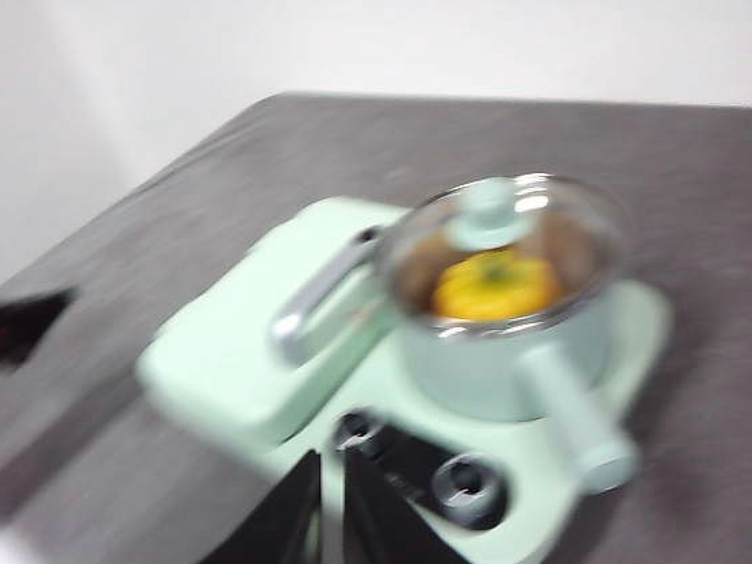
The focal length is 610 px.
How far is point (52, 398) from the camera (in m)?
0.654
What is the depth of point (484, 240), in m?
0.377
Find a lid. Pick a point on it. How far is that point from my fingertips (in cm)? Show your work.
Where the fingertips would meet: pixel (334, 469), depth ~ 12.3 cm
Lid: pixel (476, 277), depth ~ 43.9 cm
Forward = object depth - fingertip depth = 43.9 - 12.3 = 31.6 cm
Right of the fingertips ~ 10.5 cm
Down from the fingertips ~ -6.2 cm
Distance = sqrt(forward**2 + right**2 + down**2) = sqrt(31.6**2 + 10.5**2 + (-6.2)**2) = 33.9 cm
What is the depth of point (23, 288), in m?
0.852
